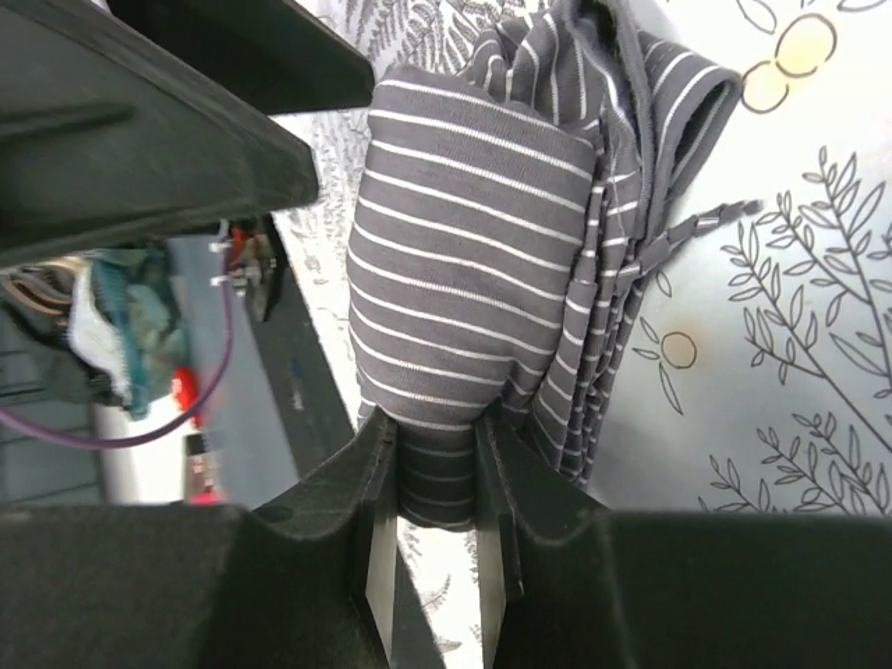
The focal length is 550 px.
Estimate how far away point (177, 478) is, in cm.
90.6
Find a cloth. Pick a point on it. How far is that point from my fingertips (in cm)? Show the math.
Where the fingertips would meet: pixel (441, 411), depth: about 14.9 cm
Cloth: pixel (521, 177), depth: about 10.6 cm
Ahead = object depth - fingertip depth = 10.6 - 14.9 = -4.3 cm
Right of the fingertips: about 1.6 cm
Down from the fingertips: about -5.1 cm
Distance = sqrt(ahead^2 + right^2 + down^2) = sqrt((-4.3)^2 + 1.6^2 + (-5.1)^2) = 6.9 cm
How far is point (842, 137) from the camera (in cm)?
8.7
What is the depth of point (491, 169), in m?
0.106
